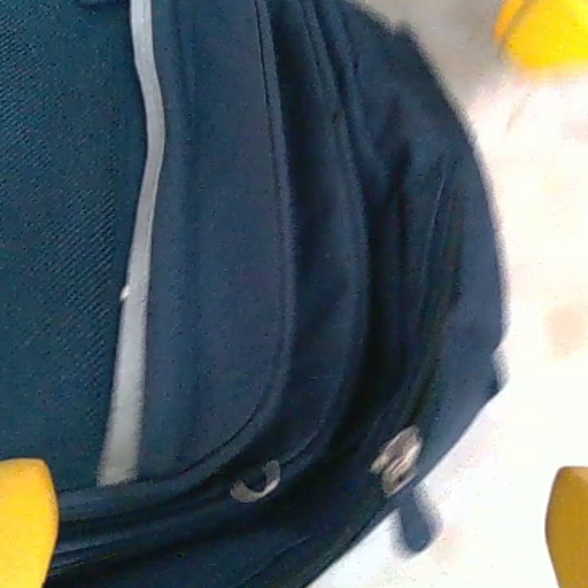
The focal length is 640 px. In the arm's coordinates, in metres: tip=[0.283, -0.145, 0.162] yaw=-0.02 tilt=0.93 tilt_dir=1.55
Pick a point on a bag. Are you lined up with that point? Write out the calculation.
Bag: at (150, 232)
Where the gripper would land if it went straight down: (297, 542)
Offset right in the image ≈ -0.050 m
Offset up in the image ≈ 0.095 m
Image right, in the arm's axes = (cos(yaw), sin(yaw)) = (cos(-0.02), sin(-0.02)) = (1.000, -0.020)
Image up, in the arm's axes = (-sin(yaw), cos(yaw)) = (0.020, 1.000)
Move = offset right · image right + offset up · image up = -0.050 · (1.000, -0.020) + 0.095 · (0.020, 1.000) = (-0.048, 0.096) m
Goal = tip + move = (0.283, -0.145) + (-0.048, 0.096) = (0.235, -0.049) m
Length of the move = √((-0.048)² + 0.096²) = 0.107 m
Lined up (within 0.02 m)? 0.107 ≥ 0.02, so no
